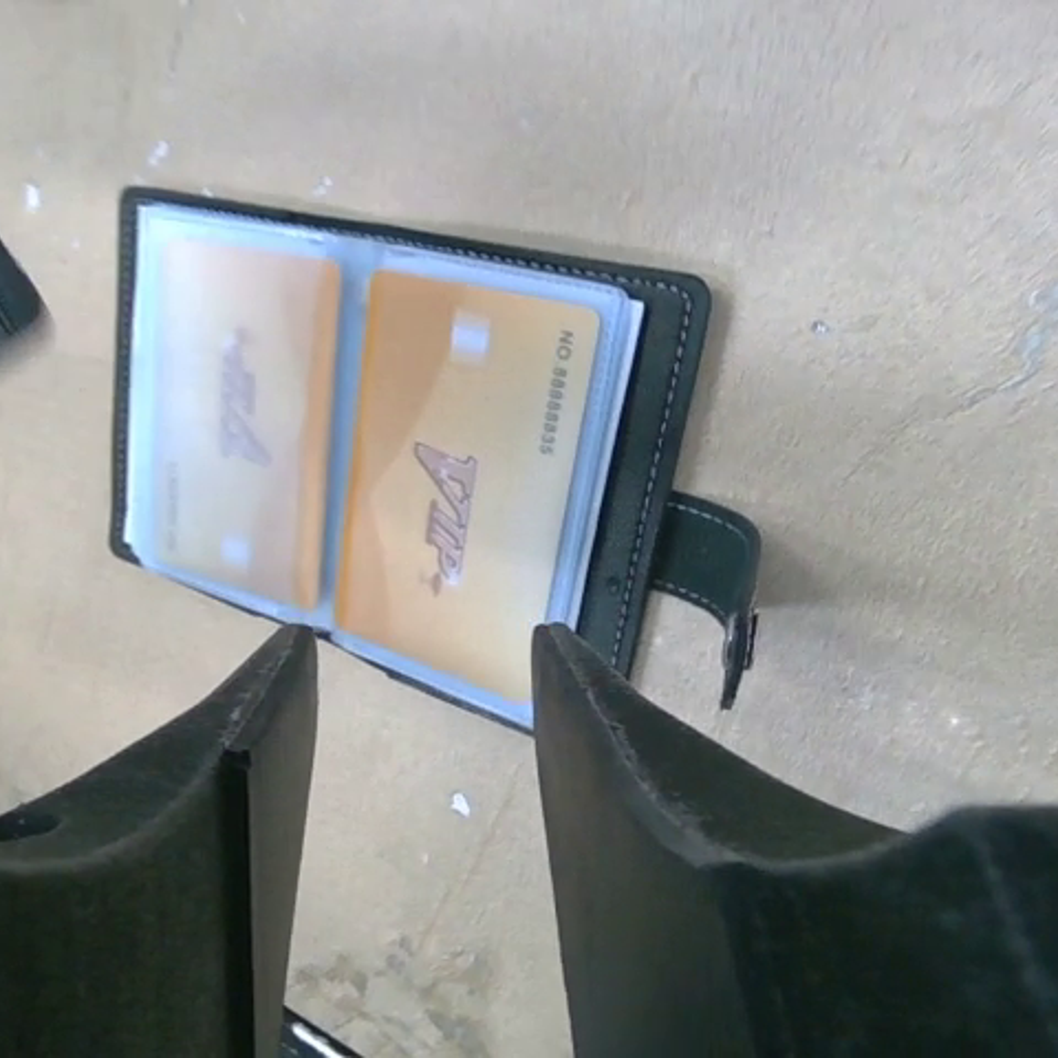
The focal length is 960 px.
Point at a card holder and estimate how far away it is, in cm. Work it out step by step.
Pixel: (417, 292)
Edges: (397, 677), (465, 241)
Size in pixels = √((465 − 397)² + (677 − 241)²) = 441 px
Real size ≈ 10.1 cm
Distance = focal length × real size / size in pixels = 960 × 10.1 / 441 = 22.0 cm
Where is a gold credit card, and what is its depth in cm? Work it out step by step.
Pixel: (474, 351)
Edges: (420, 660), (489, 287)
Size in pixels = √((489 − 420)² + (660 − 287)²) = 379 px
Real size ≈ 8.5 cm
Distance = focal length × real size / size in pixels = 960 × 8.5 / 379 = 21.5 cm
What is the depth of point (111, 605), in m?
0.298
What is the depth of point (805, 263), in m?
0.170
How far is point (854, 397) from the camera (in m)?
0.171
